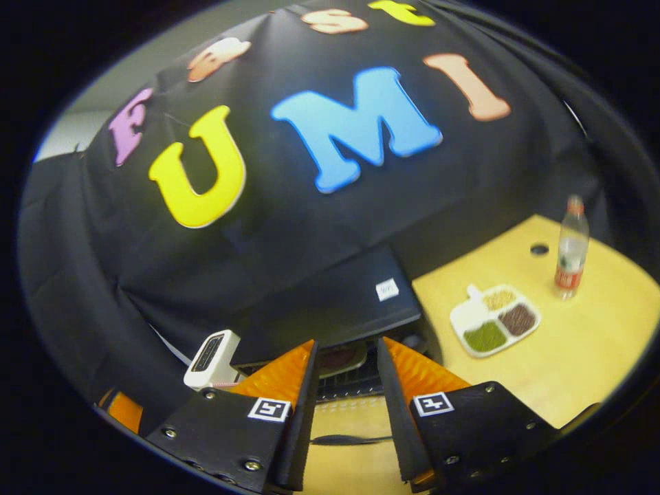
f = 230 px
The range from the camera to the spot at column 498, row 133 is 365 millimetres.
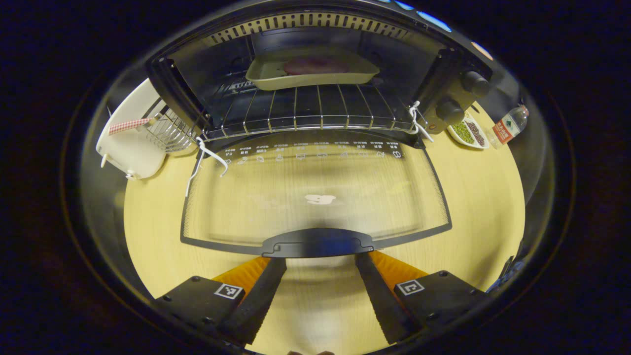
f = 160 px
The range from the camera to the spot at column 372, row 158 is 177 millimetres.
